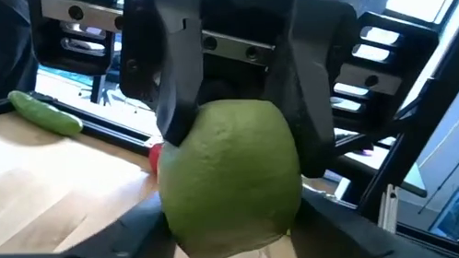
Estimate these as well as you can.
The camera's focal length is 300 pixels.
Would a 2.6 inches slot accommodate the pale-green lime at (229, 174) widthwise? Yes.
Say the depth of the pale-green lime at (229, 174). 3.0 inches.
